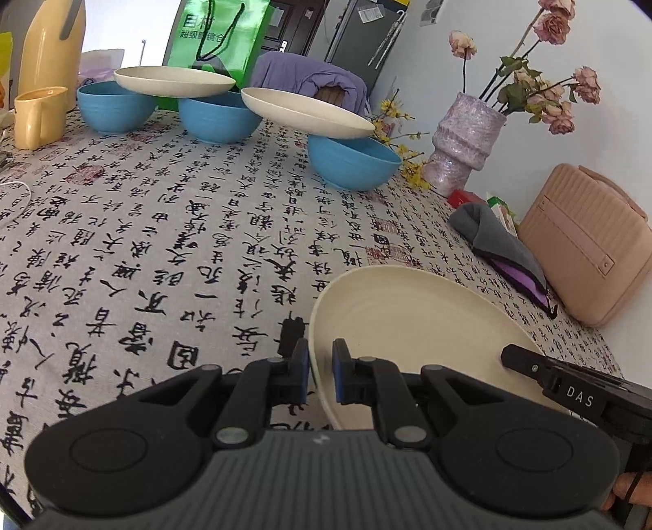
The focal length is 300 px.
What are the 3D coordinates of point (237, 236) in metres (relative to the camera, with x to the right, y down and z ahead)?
(-0.075, -0.031, 0.260)

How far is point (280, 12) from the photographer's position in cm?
319.9

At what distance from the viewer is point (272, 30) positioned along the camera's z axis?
338.3 centimetres

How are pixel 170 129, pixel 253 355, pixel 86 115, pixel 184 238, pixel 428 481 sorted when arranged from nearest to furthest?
pixel 428 481 < pixel 253 355 < pixel 184 238 < pixel 86 115 < pixel 170 129

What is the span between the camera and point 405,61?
6.382ft

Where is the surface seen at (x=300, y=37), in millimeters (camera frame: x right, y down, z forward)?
(-323, -3427, 3479)

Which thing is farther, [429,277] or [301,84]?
[301,84]

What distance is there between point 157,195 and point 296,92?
994mm

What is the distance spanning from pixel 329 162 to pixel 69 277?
1.075 ft

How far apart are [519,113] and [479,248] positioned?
0.79 m

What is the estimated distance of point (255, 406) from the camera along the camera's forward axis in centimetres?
7.0

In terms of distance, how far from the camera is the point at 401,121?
1802 millimetres

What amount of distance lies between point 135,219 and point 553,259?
65.6 centimetres

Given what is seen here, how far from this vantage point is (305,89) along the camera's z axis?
103.7cm

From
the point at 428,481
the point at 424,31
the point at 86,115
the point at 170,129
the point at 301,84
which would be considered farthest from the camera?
the point at 424,31

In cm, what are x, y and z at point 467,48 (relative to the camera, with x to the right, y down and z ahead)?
(30.8, -47.6, 46.3)

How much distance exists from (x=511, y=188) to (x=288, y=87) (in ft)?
2.92

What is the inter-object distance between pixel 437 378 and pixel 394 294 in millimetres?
142

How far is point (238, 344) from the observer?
17.9 centimetres

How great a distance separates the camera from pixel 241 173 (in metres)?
0.36

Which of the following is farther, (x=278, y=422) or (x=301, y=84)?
(x=301, y=84)

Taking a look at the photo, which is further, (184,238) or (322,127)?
(322,127)

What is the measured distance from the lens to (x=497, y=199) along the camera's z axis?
1.784ft
